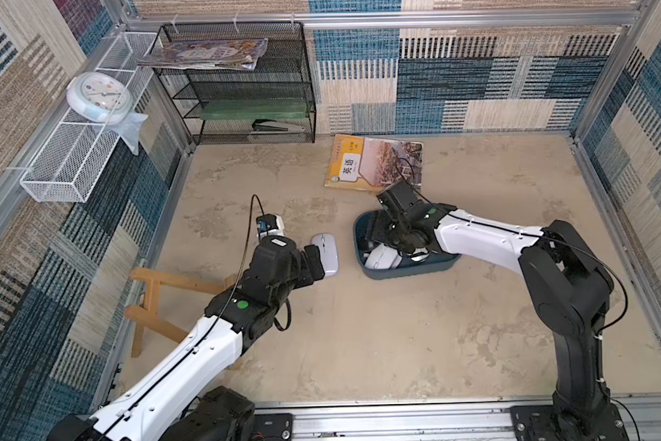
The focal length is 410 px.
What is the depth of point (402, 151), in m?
1.170
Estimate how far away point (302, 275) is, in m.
0.750
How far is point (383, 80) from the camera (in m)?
1.115
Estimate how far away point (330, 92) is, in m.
1.147
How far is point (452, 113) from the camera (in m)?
1.212
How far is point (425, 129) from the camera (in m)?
1.254
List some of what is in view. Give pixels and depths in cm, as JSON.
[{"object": "magazine on shelf", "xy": [242, 53], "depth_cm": 88.7}, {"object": "white round clock", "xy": [94, 97], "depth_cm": 76.1}, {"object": "black stapler", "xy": [259, 125], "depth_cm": 111.4}, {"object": "wooden stand", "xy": [147, 314], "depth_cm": 68.5}, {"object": "black mesh desk shelf", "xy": [225, 81], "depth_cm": 110.7}]
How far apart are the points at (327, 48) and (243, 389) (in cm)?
78.9
